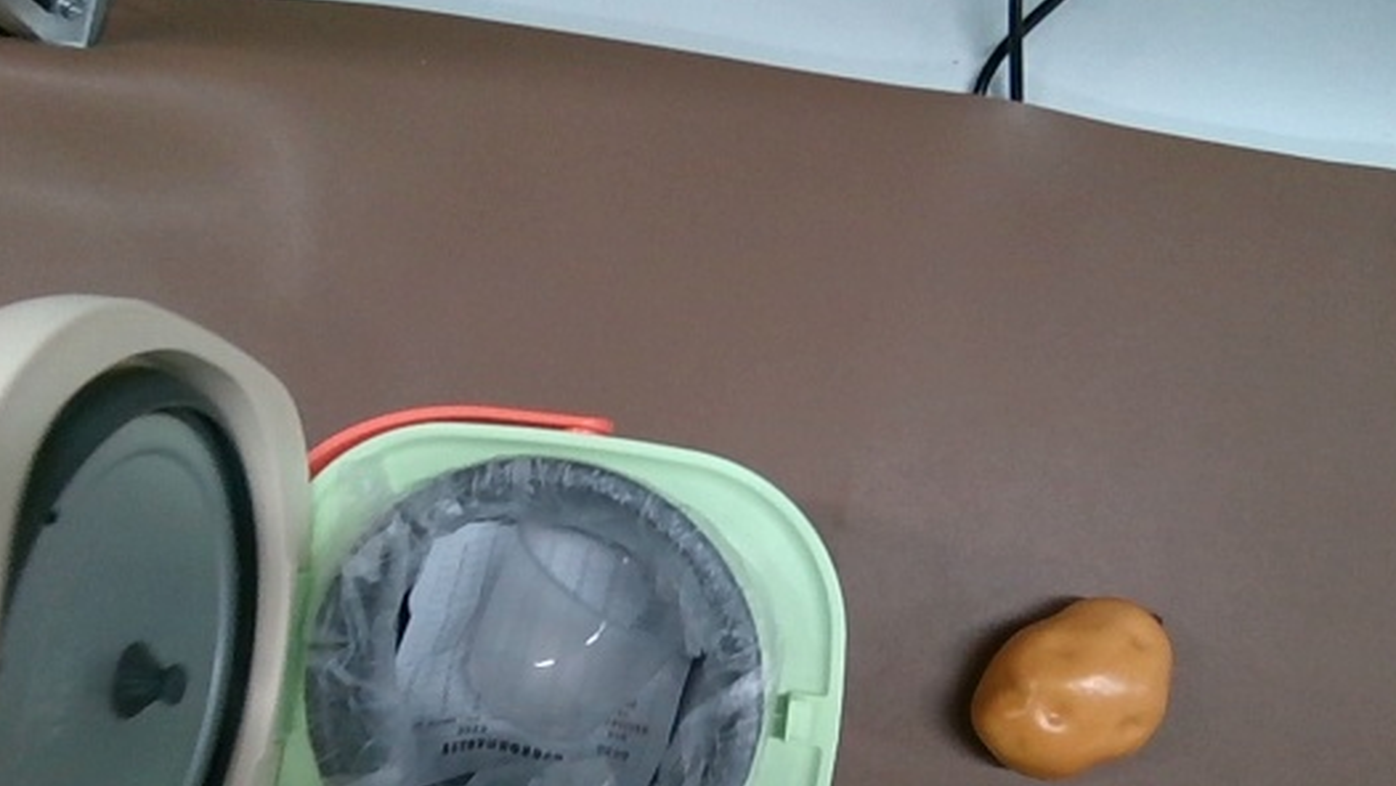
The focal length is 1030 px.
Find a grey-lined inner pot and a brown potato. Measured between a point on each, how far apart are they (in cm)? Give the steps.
Grey-lined inner pot: pixel (529, 681), depth ~ 31.1 cm
Brown potato: pixel (1070, 686), depth ~ 42.7 cm
Gap in the image plane ~ 20.5 cm
Depth gap = 42.7 - 31.1 = 11.6 cm
Straight-line distance = sqrt(gap in the image plane**2 + depth gap**2) = sqrt(20.5**2 + 11.6**2) = 23.6 cm
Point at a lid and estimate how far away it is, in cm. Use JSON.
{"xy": [75, 691], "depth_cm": 23.1}
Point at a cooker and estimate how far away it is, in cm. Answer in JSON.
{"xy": [794, 614], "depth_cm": 30.7}
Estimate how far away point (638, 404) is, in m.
0.494
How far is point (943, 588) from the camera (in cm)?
48.5
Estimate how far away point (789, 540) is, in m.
0.316
